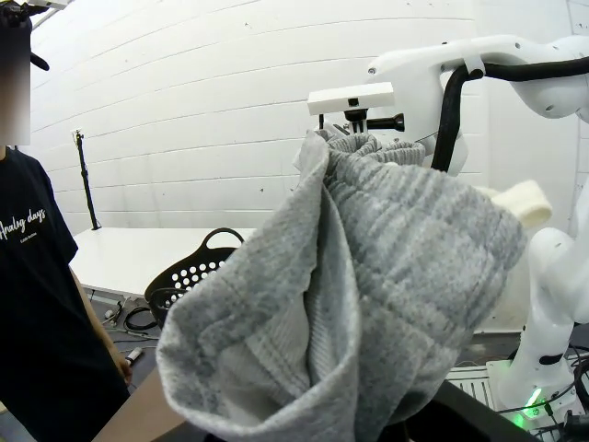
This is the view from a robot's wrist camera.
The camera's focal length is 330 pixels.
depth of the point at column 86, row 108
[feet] 6.3 feet.
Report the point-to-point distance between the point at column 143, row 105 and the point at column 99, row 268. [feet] 3.8 feet.
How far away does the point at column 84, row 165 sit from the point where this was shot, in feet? 5.1 feet.
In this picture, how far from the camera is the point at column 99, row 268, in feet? 3.7 feet.
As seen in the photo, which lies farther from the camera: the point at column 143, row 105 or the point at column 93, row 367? The point at column 143, row 105.
